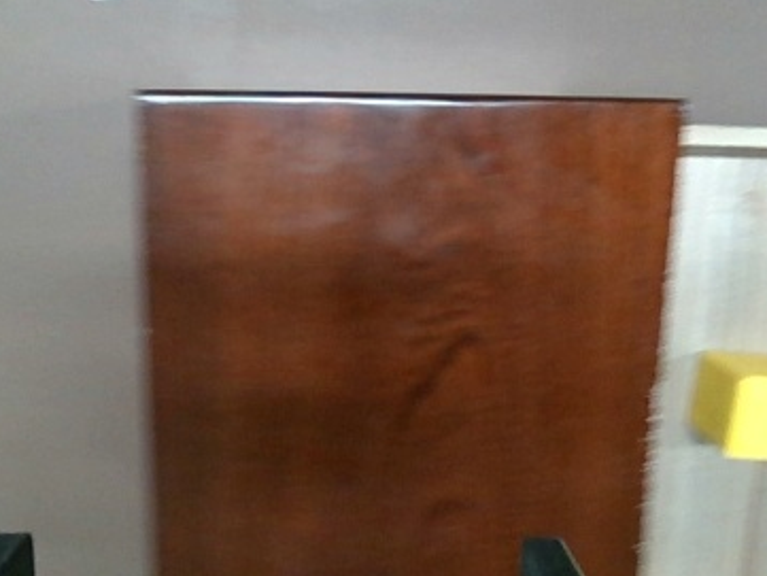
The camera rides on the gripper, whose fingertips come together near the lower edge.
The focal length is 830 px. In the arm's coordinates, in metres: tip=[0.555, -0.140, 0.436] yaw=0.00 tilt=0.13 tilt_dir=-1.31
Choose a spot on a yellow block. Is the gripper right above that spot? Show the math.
Yellow block: at (757, 404)
Where the gripper would land: (292, 274)
Error right in the image ≈ 0.257 m
Error up in the image ≈ -0.096 m
Image right, in the arm's axes = (cos(yaw), sin(yaw)) = (cos(0.00), sin(0.00)) = (1.000, 0.000)
Image up, in the arm's axes = (-sin(yaw), cos(yaw)) = (0.000, 1.000)
Move = error right × image right + error up × image up = 0.257 × (1.000, 0.000) + (-0.096) × (0.000, 1.000) = (0.257, -0.096) m
New position = tip + move = (0.555, -0.140) + (0.257, -0.096) = (0.812, -0.236) m
Distance to move = √(0.257² + (-0.096)²) = 0.274 m
Lined up (within 0.02 m)? 0.274 ≥ 0.02, so no
